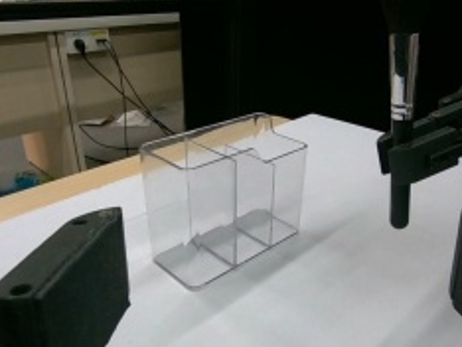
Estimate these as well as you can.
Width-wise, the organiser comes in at 13.3 centimetres.
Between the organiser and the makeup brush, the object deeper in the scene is the organiser.
